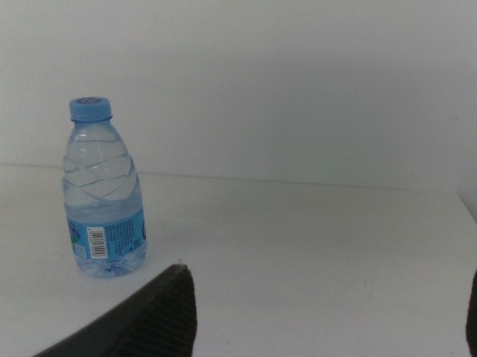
Prompt: How far does the bottle located at (100, 181) extend at its longest (centimeters)? Digits only.
Response: 16.6

